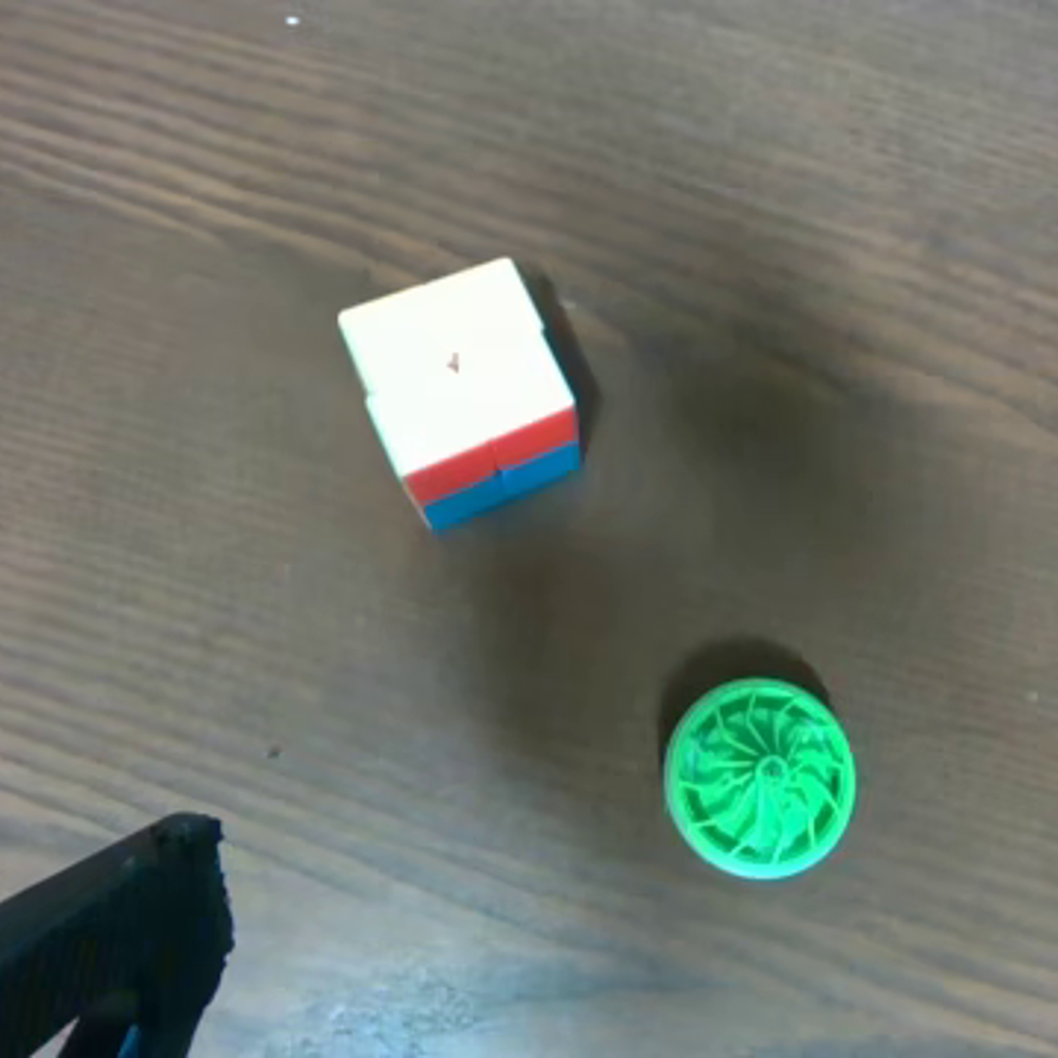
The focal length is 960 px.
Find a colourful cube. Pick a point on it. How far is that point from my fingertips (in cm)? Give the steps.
Where the fingertips would meet: pixel (659, 869), depth ≈ 9.5 cm
Colourful cube: pixel (448, 348), depth ≈ 24.9 cm
Ahead = object depth − fingertip depth = 24.9 − 9.5 = 15.4 cm
Right of the fingertips ≈ -5.7 cm
Down from the fingertips ≈ -8.1 cm
Straight-line distance = √(ahead² + right² + down²) = √(15.4² + (-5.7)² + (-8.1)²) = 18.3 cm
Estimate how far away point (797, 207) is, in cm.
33.6
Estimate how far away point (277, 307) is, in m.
0.304
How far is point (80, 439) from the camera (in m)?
0.285
